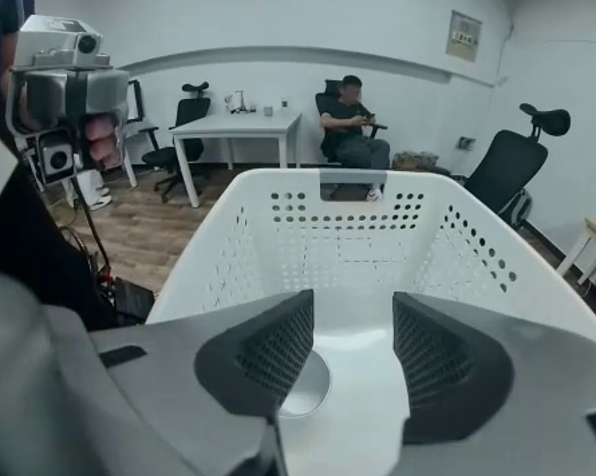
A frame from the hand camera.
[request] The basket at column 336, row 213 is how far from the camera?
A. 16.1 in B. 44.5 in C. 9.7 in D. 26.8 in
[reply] C.
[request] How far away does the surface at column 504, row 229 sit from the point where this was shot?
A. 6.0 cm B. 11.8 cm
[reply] B.
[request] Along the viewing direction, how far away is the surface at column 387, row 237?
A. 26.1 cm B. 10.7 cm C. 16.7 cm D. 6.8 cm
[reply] A.
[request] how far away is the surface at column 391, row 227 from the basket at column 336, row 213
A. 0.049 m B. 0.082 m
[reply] B.
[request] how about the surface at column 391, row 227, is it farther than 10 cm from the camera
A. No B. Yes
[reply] B.
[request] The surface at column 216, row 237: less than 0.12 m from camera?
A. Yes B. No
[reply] B.
